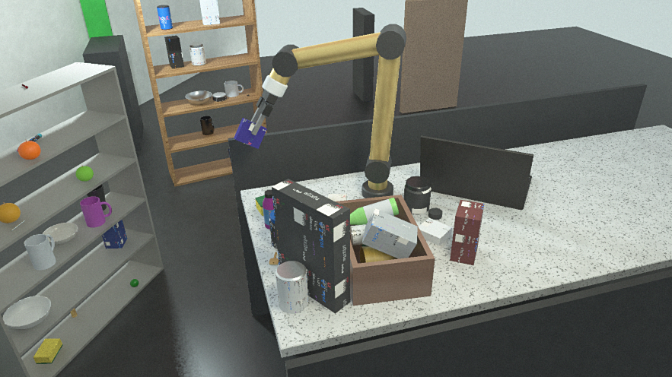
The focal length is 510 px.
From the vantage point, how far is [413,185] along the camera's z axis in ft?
5.15

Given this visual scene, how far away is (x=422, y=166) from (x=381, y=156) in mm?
157

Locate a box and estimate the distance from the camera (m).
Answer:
[435,231], 1.480 m

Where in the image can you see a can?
[291,286]

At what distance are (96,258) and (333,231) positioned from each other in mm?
1584

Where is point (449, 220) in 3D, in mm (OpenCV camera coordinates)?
(350, 97, 1579)

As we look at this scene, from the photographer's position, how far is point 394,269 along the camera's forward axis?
1224 mm

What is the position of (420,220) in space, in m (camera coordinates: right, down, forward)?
(0.261, 0.100, 1.578)

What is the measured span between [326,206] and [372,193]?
53.9 cm

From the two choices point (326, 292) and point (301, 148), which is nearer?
point (326, 292)

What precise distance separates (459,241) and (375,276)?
0.28 m

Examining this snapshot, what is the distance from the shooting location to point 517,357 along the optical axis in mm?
1138

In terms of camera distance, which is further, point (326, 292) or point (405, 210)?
point (405, 210)

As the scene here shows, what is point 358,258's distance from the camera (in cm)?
141.7

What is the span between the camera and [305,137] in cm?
188.9

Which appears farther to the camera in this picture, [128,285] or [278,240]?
[128,285]

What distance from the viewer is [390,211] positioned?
1.40 m

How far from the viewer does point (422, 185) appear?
5.138ft

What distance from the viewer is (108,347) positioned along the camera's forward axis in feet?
6.89
